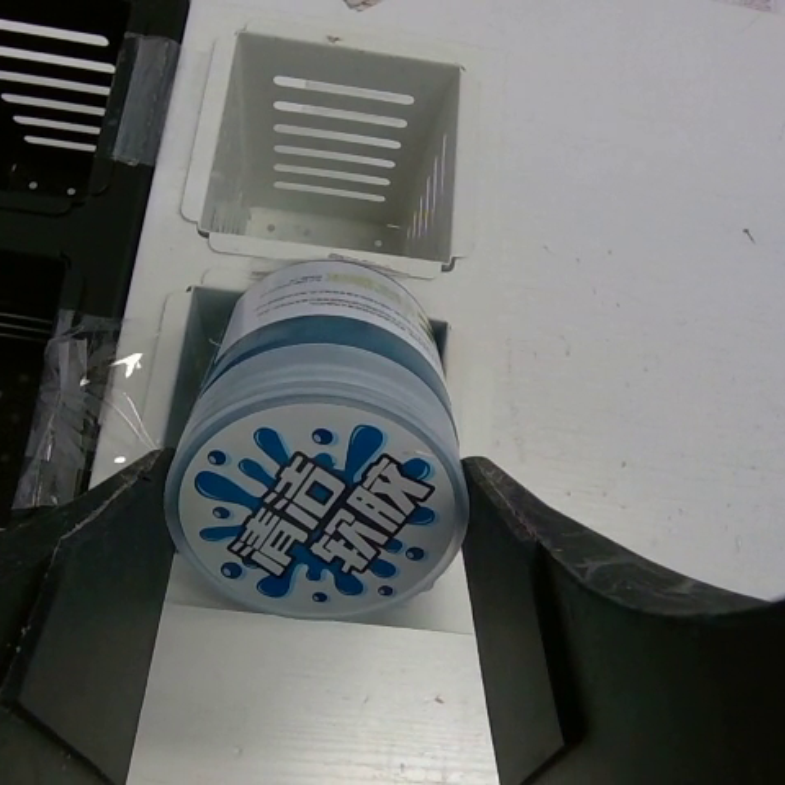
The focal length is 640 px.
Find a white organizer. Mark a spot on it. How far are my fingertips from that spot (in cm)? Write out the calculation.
Where the fingertips would meet: pixel (319, 471), depth ≈ 14.9 cm
White organizer: pixel (334, 146), depth ≈ 25.5 cm
Forward = object depth - fingertip depth = 25.5 - 14.9 = 10.6 cm
Right of the fingertips ≈ 0.2 cm
Down from the fingertips ≈ -11.7 cm
Distance = sqrt(forward^2 + right^2 + down^2) = sqrt(10.6^2 + 0.2^2 + (-11.7)^2) = 15.8 cm
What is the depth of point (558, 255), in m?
0.35
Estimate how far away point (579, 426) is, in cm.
32.5
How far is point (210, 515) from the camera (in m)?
0.13
